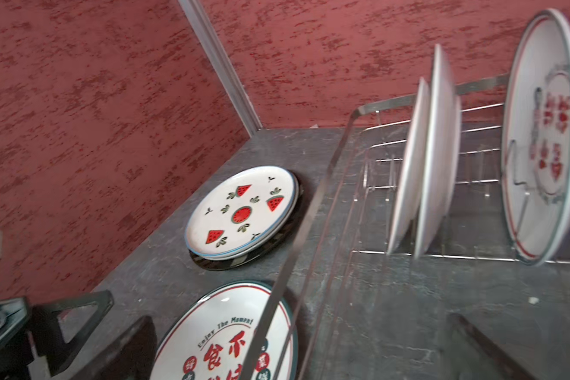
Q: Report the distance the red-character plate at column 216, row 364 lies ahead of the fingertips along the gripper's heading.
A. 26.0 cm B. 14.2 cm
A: B
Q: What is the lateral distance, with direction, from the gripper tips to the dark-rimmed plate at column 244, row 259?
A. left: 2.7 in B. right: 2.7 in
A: A
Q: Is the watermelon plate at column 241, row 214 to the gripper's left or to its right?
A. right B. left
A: B
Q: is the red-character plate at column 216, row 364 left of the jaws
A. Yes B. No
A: A
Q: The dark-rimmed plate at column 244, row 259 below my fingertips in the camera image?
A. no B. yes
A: A
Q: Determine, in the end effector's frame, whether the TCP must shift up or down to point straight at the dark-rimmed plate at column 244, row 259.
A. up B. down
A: B
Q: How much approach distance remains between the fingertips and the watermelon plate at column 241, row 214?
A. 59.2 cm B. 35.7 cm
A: B
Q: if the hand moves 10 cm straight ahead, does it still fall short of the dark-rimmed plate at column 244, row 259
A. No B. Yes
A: B
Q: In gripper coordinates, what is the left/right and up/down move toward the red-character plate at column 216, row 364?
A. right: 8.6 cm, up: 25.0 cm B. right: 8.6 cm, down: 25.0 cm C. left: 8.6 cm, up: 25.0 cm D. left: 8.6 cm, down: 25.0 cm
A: D
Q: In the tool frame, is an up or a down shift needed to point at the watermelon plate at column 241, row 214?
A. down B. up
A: A
